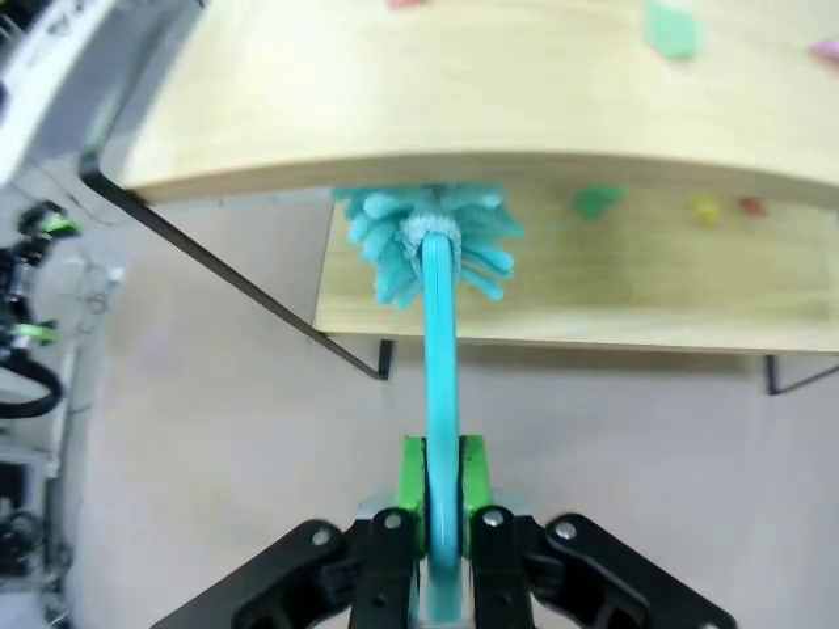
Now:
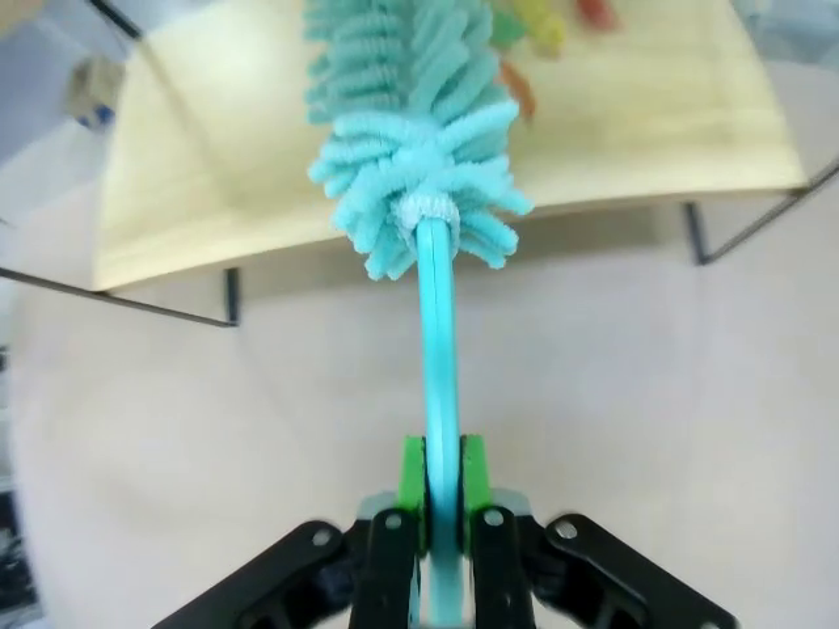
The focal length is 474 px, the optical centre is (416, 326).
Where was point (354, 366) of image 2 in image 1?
[486, 435]
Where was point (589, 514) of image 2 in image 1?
hidden
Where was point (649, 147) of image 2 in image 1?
[772, 316]
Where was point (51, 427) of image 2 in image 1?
[143, 427]
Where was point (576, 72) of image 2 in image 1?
[733, 250]
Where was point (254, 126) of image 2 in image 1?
hidden
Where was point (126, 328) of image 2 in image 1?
[258, 355]
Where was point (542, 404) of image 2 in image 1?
[633, 490]
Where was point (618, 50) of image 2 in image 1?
[761, 236]
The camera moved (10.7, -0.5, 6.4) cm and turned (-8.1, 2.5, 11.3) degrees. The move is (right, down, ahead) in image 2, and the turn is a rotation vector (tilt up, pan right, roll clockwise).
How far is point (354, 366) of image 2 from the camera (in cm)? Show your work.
Match in image 1: (486, 435)
Lens distortion: small
With the camera's turn undone = (486, 435) rotated by (8.1, -2.5, -11.3) degrees = (477, 353)
Parallax in x = 477 - 354 = 123 px
Pixels from centre = 477 - 416 = 61 px
Depth = (focal length · move right - pixels from centre · move ahead) / parallax = (474 · 10.7 - 61 · 6.4) / 123 = (5071.8 - 390.4) / 123 = 4681.4 / 123 = 38.1 cm
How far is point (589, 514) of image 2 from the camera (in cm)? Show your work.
Match in image 1: hidden, so can't triangulate
Estimated depth ≈ 32.7 cm
